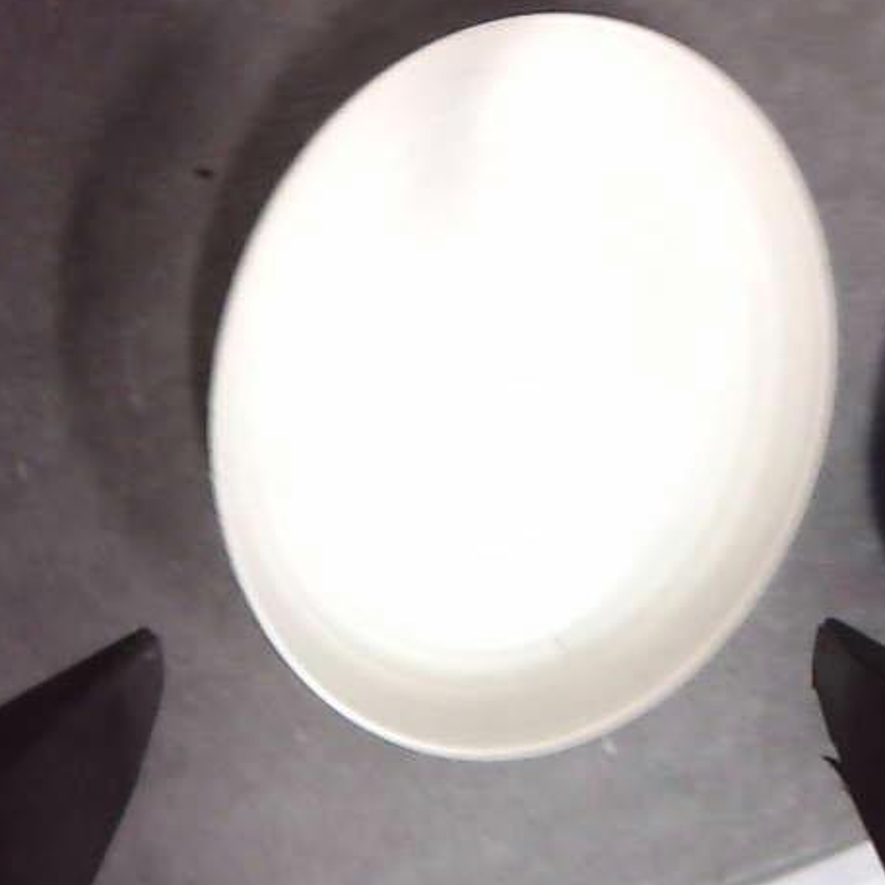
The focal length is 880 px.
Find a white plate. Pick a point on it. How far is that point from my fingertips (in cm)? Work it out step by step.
Where the fingertips would meet: at (499, 649), depth ≈ 12.3 cm
White plate: at (526, 358), depth ≈ 26.2 cm
Forward = object depth - fingertip depth = 26.2 - 12.3 = 13.9 cm
Right of the fingertips ≈ 0.9 cm
Down from the fingertips ≈ -5.3 cm
Straight-line distance = √(forward² + right² + down²) = √(13.9² + 0.9² + (-5.3)²) = 14.9 cm
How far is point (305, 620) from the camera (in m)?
0.236
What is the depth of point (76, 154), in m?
0.194
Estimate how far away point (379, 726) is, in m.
0.235
